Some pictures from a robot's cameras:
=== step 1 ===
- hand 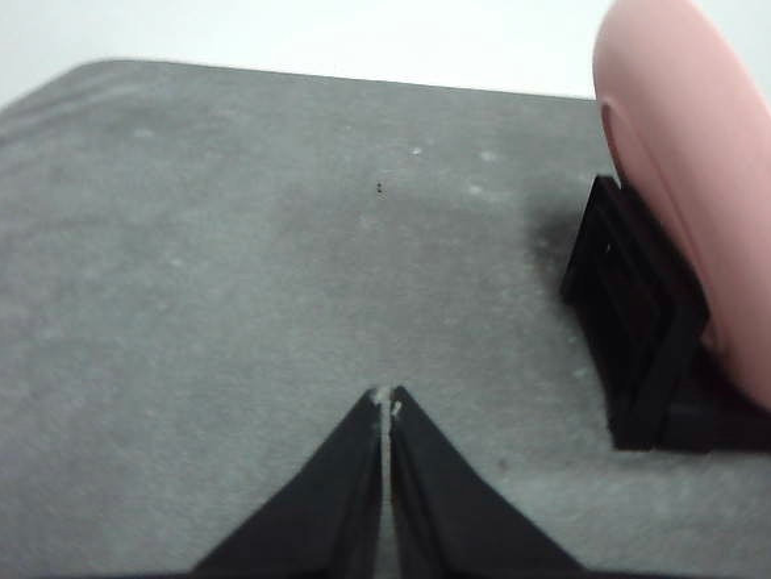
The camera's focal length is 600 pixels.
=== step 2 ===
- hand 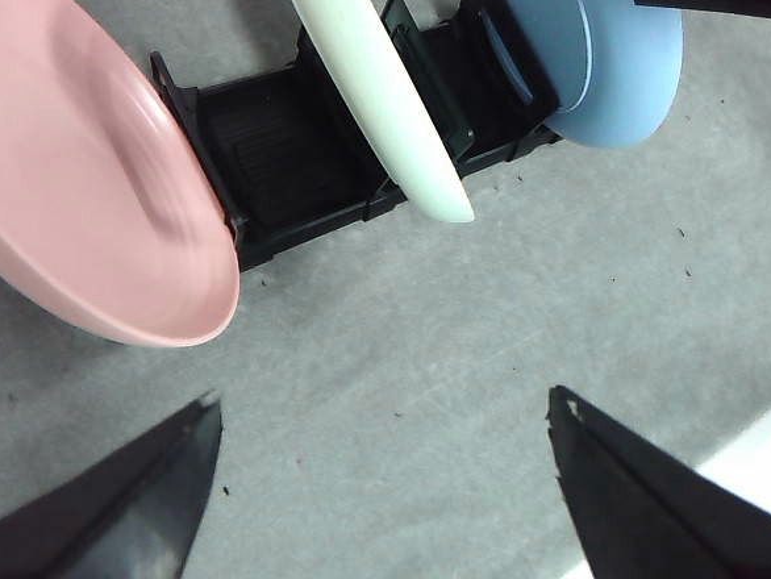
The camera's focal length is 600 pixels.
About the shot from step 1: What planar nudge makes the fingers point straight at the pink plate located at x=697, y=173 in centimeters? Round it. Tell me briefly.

Approximately 10 cm right and 3 cm up.

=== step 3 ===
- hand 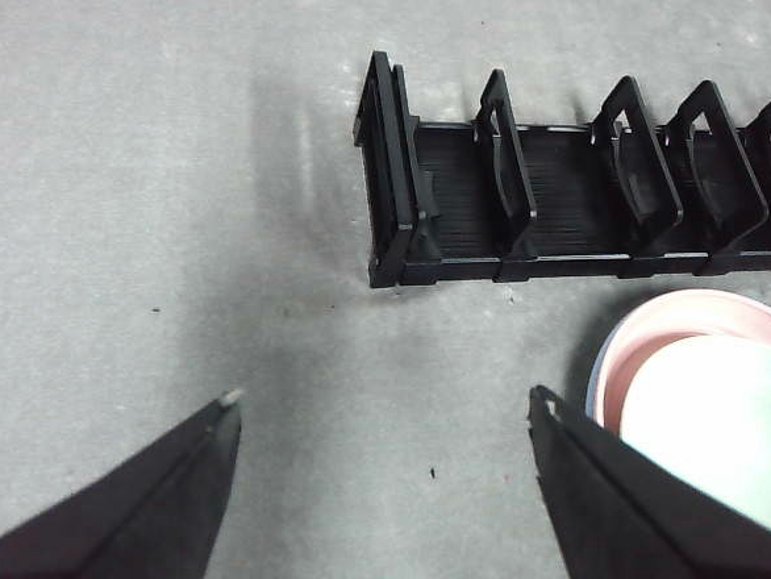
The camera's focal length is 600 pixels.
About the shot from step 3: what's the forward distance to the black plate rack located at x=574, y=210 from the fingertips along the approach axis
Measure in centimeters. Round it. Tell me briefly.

31 cm forward.

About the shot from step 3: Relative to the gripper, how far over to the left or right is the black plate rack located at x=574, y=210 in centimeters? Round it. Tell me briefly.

Probably 13 cm right.

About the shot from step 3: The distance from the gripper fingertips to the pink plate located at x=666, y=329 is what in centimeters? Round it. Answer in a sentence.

The pink plate located at x=666, y=329 is 33 cm away.

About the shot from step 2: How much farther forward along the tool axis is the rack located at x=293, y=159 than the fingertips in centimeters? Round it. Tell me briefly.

Roughly 30 cm.

